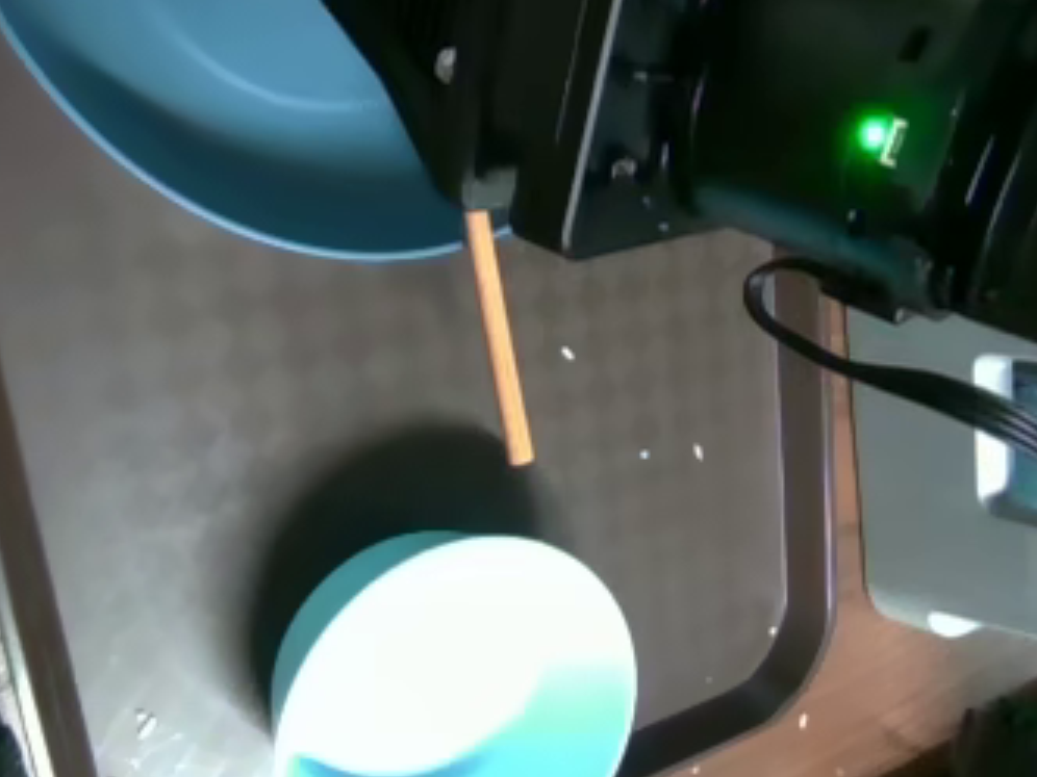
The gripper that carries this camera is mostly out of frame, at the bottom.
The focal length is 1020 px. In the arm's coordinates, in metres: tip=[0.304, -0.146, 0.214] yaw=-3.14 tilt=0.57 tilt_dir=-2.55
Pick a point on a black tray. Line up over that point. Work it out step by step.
Black tray: at (220, 400)
Spot straight below the gripper: (111, 409)
Error right in the picture ≈ 0.031 m
Error up in the picture ≈ 0.000 m
Picture right, in the arm's axes = (cos(yaw), sin(yaw)) = (cos(-3.14), sin(-3.14)) = (-1.000, -0.002)
Picture up, in the arm's axes = (-sin(yaw), cos(yaw)) = (0.002, -1.000)
Move = error right × picture right + error up × picture up = 0.031 × (-1.000, -0.002) + 0.000 × (0.002, -1.000) = (-0.031, 0.000) m
Target = tip + move = (0.304, -0.146) + (-0.031, 0.000) = (0.273, -0.146) m
Distance to move = √((-0.031)² + 0.000²) = 0.031 m
Lined up already (within 0.02 m)? 0.031 ≥ 0.02, so no
